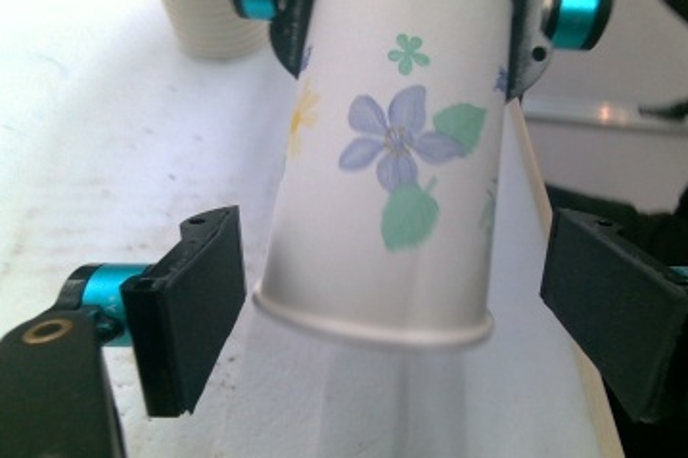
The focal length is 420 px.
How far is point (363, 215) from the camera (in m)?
0.104
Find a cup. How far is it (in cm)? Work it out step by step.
Pixel: (378, 271)
Edge pixels: (287, 162), (495, 175)
Size in the image = √((495 − 287)² + (175 − 162)²) = 208 px
Real size ≈ 5.6 cm
Distance = focal length × real size ÷ size in the image = 420 × 5.6 ÷ 208 = 11.3 cm
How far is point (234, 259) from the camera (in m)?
0.105
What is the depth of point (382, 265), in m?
0.103
